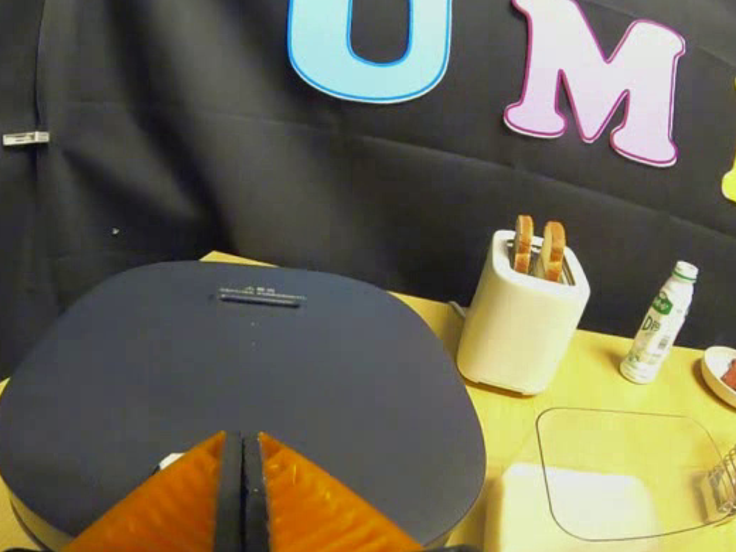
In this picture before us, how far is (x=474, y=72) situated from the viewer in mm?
686

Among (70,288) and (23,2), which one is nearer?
(23,2)

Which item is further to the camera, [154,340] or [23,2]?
[23,2]

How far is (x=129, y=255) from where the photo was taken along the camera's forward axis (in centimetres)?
84.2

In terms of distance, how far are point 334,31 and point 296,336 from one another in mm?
660

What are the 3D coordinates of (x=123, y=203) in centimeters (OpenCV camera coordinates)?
(-48.4, -16.5, 79.7)

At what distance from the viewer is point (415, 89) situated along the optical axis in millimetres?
703

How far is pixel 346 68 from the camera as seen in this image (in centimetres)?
69.3

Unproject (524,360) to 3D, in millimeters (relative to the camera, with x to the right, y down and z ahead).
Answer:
(193, 114, 516)

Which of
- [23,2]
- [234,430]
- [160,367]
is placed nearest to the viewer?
[234,430]

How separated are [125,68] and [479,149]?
68.4cm

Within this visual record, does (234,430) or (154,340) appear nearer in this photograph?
(234,430)

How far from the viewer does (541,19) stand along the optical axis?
63.4 cm

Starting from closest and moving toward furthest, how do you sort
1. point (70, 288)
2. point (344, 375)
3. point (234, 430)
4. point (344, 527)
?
point (344, 527)
point (234, 430)
point (344, 375)
point (70, 288)

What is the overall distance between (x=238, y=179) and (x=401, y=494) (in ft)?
2.36

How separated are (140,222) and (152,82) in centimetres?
32.2

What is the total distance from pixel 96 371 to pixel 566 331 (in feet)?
1.59

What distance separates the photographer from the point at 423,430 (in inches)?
7.66

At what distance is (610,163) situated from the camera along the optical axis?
2.379ft

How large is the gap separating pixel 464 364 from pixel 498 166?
398mm

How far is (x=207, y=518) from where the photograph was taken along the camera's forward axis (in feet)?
0.31

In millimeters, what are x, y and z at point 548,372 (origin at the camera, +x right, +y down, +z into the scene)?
(233, 136, 526)

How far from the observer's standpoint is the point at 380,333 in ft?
0.86
